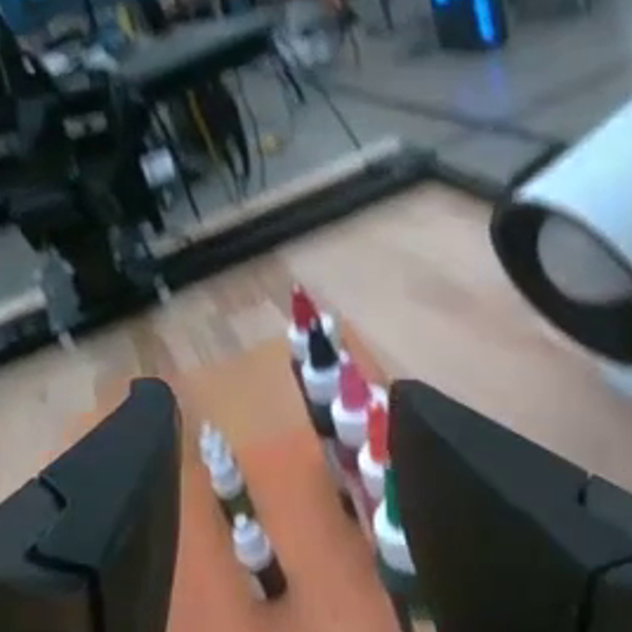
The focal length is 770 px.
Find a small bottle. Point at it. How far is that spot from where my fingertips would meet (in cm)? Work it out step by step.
Where the fingertips would meet: pixel (287, 407), depth ≈ 10.9 cm
Small bottle: pixel (253, 550), depth ≈ 38.9 cm
Forward = object depth − fingertip depth = 38.9 − 10.9 = 28.0 cm
Right of the fingertips ≈ 1.0 cm
Down from the fingertips ≈ 12.1 cm
Straight-line distance = √(forward² + right² + down²) = √(28.0² + 1.0² + 12.1²) = 30.5 cm
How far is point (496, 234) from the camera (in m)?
0.42
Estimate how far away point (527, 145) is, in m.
2.96
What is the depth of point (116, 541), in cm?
6.6
